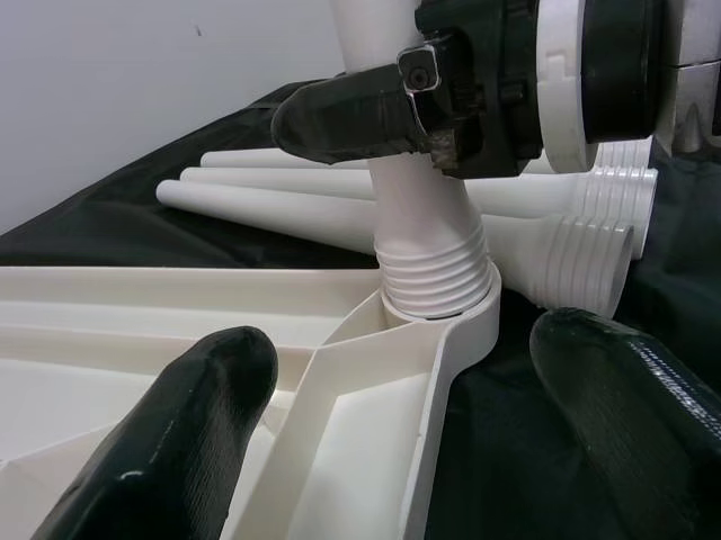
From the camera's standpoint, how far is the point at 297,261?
0.317 m

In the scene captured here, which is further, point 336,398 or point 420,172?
point 336,398

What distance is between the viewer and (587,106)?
0.111 metres

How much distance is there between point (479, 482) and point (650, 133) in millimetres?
141

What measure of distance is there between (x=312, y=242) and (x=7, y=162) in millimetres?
334

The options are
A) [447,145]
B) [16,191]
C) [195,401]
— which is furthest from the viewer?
[16,191]

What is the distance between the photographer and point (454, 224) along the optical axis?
0.184 meters

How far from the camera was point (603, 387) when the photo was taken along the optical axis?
7.7 cm

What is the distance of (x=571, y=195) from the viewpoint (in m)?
0.246

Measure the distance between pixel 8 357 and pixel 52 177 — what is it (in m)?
0.260

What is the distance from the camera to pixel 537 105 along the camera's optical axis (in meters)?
0.115

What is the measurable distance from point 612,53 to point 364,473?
16.1 centimetres

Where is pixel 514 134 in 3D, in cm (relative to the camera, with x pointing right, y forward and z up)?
(4.2, 12.5, 3.9)

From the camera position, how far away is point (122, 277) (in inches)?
10.86

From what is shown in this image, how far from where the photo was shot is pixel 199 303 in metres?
0.268

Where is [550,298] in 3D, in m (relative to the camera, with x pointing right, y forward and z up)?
(0.085, 0.204, -0.011)

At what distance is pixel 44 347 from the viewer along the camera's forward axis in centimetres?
26.8

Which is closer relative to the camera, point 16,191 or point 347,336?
point 347,336

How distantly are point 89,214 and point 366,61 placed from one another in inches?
15.32

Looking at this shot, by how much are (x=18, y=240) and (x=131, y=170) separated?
0.135 metres

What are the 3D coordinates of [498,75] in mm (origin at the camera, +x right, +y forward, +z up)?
(35, 114, 51)

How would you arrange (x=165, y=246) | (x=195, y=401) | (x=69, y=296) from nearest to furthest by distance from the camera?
(x=195, y=401) → (x=69, y=296) → (x=165, y=246)

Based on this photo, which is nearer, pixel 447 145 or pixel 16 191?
pixel 447 145
